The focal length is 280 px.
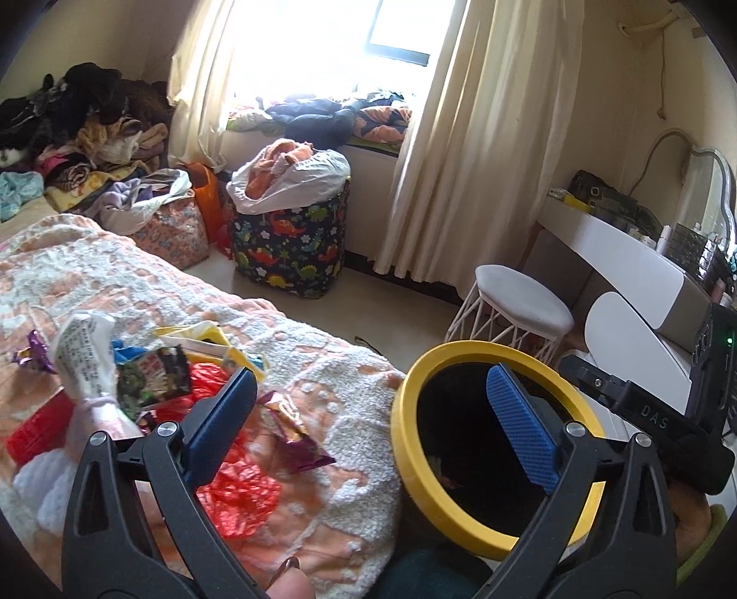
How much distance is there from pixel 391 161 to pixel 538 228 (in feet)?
2.50

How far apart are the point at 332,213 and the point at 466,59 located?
886 mm

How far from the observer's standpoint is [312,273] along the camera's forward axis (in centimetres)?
115.5

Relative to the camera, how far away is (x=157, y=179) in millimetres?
1004

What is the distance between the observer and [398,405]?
224 mm

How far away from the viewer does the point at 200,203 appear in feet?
3.96

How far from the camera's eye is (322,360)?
274 mm

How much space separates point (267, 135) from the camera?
1.30 metres

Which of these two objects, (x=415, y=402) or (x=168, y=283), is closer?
(x=415, y=402)

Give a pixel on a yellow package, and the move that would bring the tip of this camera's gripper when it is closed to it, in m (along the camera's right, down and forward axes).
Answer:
[202,337], offset (-0.157, 0.007, 0.104)

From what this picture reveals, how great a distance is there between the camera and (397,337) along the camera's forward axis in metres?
1.15

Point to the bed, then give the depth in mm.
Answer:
[349,382], 269 mm

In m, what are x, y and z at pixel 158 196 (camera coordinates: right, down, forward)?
(-0.896, -0.413, 0.918)

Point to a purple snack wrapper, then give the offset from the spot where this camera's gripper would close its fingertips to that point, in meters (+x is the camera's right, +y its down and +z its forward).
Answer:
[295,428], offset (-0.050, 0.059, 0.046)

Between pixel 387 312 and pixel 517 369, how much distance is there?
0.96 m

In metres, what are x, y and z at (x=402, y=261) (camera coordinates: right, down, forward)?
(0.158, -0.147, 1.290)

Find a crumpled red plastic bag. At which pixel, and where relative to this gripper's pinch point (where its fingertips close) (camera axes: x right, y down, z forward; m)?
(239, 487), offset (-0.073, 0.077, -0.008)

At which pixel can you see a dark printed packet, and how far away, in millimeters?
(152, 382), 147 millimeters

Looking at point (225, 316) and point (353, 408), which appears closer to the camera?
point (353, 408)

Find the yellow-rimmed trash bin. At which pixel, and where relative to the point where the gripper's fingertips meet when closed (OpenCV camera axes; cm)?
[405, 443], offset (2.8, 7.7, 5.9)

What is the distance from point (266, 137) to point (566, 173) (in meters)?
1.54

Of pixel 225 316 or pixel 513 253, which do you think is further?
pixel 513 253

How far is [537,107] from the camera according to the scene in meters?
0.82
